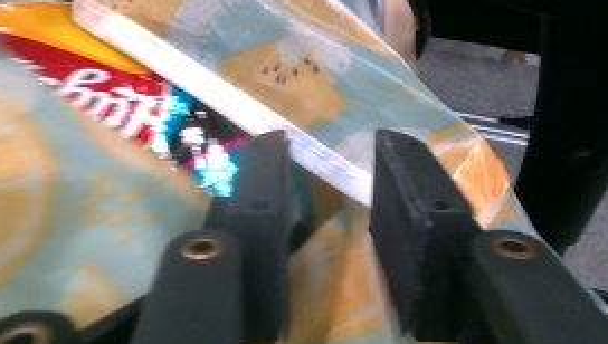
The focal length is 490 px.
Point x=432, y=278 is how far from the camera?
about 3.0in
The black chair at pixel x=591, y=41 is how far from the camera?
about 11.1in
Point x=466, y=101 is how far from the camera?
about 58.1in
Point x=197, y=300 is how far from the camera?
about 2.3in
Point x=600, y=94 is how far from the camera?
about 12.2in
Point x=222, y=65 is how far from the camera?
about 5.4in
